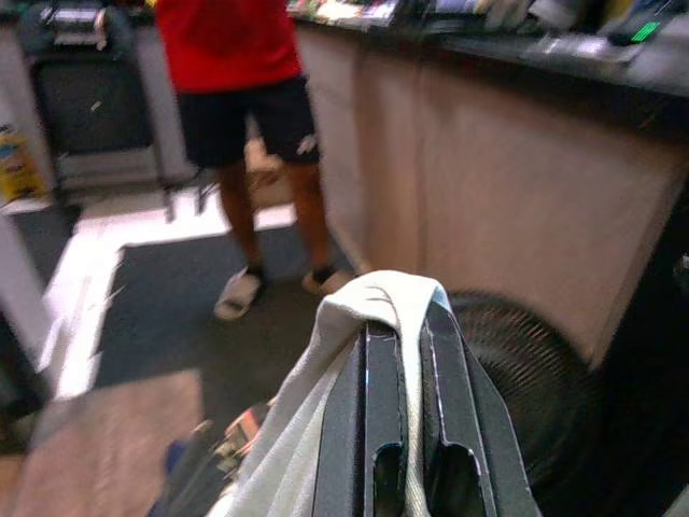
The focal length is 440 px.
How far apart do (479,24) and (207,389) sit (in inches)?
40.55

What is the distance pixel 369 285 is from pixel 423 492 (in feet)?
0.153

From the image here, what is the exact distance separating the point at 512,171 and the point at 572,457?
1.381ft

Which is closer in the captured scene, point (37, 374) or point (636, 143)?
point (636, 143)

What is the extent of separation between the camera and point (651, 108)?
1.556 ft

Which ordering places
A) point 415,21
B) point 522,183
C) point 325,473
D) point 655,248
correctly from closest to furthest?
point 325,473, point 655,248, point 522,183, point 415,21

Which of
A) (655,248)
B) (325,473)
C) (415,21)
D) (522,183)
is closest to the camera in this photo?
(325,473)

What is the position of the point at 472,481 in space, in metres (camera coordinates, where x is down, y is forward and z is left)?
(0.033, 0.065, -0.018)

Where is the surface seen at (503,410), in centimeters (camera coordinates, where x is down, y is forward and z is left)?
(2.6, 7.6, -2.6)

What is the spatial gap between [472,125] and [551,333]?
0.430 m

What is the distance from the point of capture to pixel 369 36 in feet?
3.474

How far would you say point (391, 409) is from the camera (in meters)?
0.073

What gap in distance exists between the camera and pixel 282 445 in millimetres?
110

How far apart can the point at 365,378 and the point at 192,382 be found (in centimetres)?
113.6

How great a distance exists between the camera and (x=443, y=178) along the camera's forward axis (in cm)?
91.2

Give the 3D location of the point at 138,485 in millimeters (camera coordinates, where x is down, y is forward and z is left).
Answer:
(464, 894, 428)

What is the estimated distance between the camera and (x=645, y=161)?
19.57 inches

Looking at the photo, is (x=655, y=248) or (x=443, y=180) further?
(x=443, y=180)

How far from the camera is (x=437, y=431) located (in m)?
0.070

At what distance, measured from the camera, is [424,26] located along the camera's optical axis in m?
0.852

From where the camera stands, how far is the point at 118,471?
0.916 m

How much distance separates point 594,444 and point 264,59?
3.263ft
